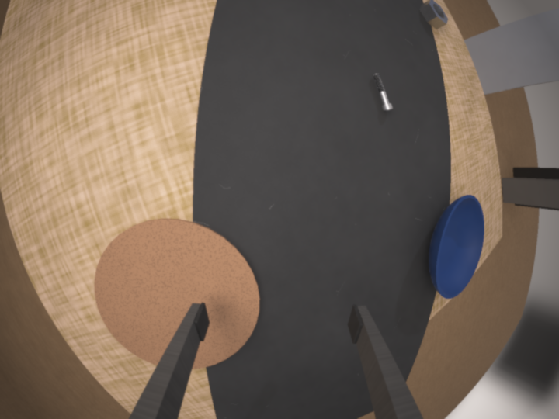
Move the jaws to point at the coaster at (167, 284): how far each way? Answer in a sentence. Slide 2.5 in to the left and 0.3 in up.
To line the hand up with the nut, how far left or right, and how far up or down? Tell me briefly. Just 6.7 in to the right and 9.4 in up.
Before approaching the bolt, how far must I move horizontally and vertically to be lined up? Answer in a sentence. Correction is 3.0 in to the right and 4.6 in up.
